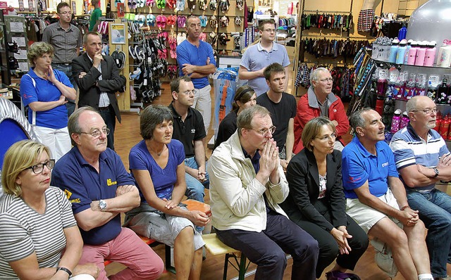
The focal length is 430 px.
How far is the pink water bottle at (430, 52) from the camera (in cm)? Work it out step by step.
Opposite edges: (432, 41), (428, 66)
Physical span ≈ 26.9 cm
Apparent span = √((432 − 428)² + (66 − 41)²) = 25 px
Depth = focal length × physical span / apparent span = 430 × 26.9 / 25 = 462.7 cm
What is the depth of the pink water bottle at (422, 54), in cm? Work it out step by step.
Opposite edges: (423, 40), (418, 65)
Physical span ≈ 26.6 cm
Apparent span = √((423 − 418)² + (65 − 40)²) = 25 px
Depth = focal length × physical span / apparent span = 430 × 26.6 / 25 = 457.5 cm
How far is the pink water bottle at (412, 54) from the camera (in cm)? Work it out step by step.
Opposite edges: (414, 40), (410, 65)
Physical span ≈ 25.9 cm
Apparent span = √((414 − 410)² + (65 − 40)²) = 25 px
Depth = focal length × physical span / apparent span = 430 × 25.9 / 25 = 445.5 cm
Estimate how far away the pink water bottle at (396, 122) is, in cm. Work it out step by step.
Opposite edges: (398, 108), (393, 133)
Physical span ≈ 26.8 cm
Apparent span = √((398 − 393)² + (133 − 108)²) = 25 px
Depth = focal length × physical span / apparent span = 430 × 26.8 / 25 = 461.0 cm
